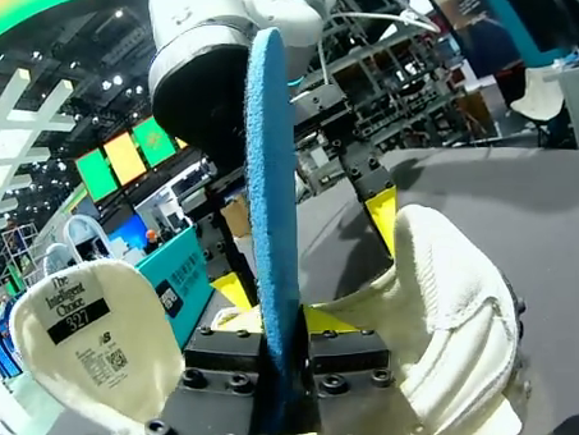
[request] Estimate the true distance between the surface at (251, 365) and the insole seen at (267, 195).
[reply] 2.0 in
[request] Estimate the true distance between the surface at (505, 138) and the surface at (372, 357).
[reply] 117.2 in
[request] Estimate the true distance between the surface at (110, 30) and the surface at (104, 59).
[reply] 32.8 in
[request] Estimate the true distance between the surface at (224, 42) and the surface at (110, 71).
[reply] 268.4 in
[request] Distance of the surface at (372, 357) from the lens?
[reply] 2.9 in
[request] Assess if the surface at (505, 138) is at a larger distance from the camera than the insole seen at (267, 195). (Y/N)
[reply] Y
